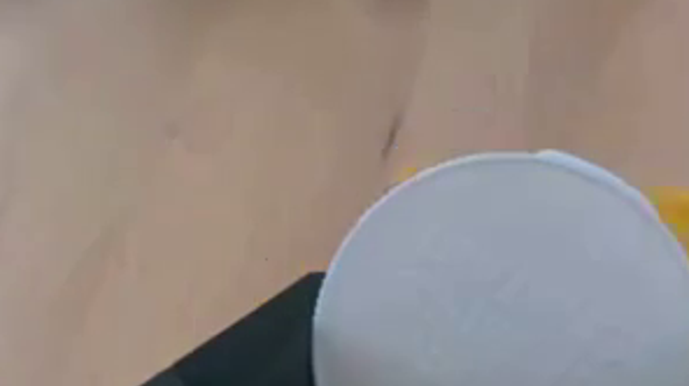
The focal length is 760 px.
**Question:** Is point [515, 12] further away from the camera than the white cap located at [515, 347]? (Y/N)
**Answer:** Y

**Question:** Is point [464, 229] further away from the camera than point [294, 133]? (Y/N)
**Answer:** N

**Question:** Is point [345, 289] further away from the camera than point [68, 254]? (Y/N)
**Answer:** N

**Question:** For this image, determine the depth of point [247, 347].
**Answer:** 0.08 m

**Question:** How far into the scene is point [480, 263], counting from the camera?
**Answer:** 0.08 m

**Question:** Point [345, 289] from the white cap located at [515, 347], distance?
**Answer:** 0.02 m

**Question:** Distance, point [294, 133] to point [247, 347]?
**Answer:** 0.22 m

